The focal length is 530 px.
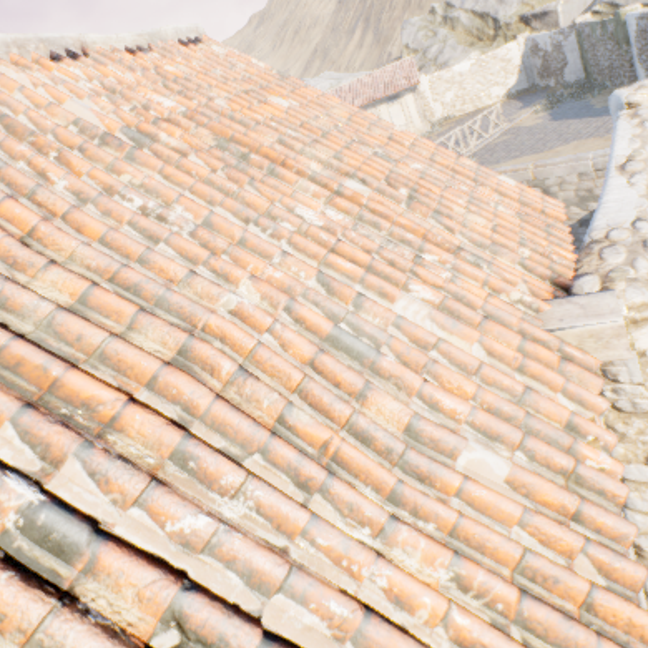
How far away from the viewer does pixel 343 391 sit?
2225 mm

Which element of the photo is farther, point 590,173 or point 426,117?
point 426,117

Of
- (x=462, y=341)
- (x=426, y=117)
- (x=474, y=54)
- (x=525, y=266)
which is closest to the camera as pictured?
(x=462, y=341)

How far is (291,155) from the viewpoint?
12.7 ft

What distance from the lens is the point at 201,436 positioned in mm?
1771

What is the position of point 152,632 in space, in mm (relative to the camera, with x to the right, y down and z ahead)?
(-420, 726, 1315)

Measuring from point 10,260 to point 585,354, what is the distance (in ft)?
9.68

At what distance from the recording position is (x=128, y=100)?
11.6ft

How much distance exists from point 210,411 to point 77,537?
59cm

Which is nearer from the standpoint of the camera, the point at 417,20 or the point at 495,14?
the point at 495,14

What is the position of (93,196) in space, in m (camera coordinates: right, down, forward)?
(-1.14, -0.63, 2.43)

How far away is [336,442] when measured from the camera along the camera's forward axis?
6.38ft

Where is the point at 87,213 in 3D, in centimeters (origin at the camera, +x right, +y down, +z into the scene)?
(-110, -52, 229)

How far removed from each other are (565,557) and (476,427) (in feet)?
1.69

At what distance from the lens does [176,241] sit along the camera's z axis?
2.44m

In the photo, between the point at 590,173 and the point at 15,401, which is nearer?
the point at 15,401

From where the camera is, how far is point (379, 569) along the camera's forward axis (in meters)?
1.66

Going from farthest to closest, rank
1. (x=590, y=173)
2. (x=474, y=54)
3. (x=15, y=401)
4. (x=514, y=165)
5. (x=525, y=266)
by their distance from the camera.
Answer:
(x=474, y=54) > (x=514, y=165) > (x=590, y=173) > (x=525, y=266) > (x=15, y=401)

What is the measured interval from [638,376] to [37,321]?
366 centimetres

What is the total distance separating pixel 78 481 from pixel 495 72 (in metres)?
36.7

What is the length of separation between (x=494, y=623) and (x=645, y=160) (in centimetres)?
582

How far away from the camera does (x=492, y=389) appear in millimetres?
2737

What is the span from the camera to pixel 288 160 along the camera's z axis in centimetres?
371
